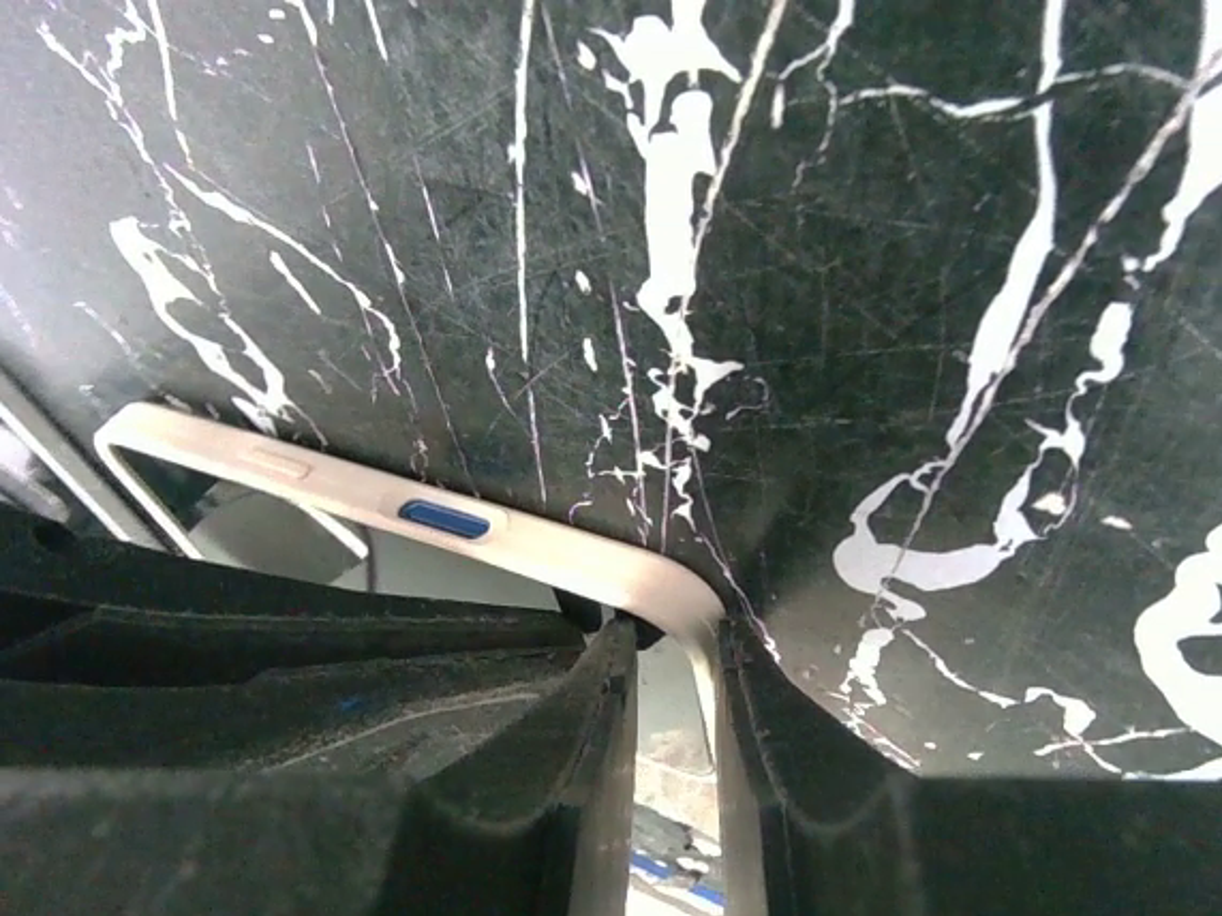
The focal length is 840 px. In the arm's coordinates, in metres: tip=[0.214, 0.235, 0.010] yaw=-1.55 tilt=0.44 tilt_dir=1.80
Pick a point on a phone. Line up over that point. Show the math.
Phone: pixel (193, 469)
Where the gripper would land: (677, 633)
Gap right in the picture ≈ -0.117 m
Gap up in the picture ≈ -0.012 m, ignoring height (the point only appears above the landing spot because of the viewpoint)
Picture right, in the arm's axes = (cos(yaw), sin(yaw)) = (cos(-1.55), sin(-1.55)) = (0.021, -1.000)
Picture up, in the arm's axes = (-sin(yaw), cos(yaw)) = (1.000, 0.021)
Move = gap right · picture right + gap up · picture up = -0.117 · (0.021, -1.000) + (-0.012) · (1.000, 0.021) = (-0.014, 0.117) m
Goal = tip + move = (0.214, 0.235) + (-0.014, 0.117) = (0.200, 0.352) m
Length of the move = √((-0.014)² + 0.117²) = 0.118 m
Lined up before the move (within 0.02 m)? 0.118 ≥ 0.02, so no
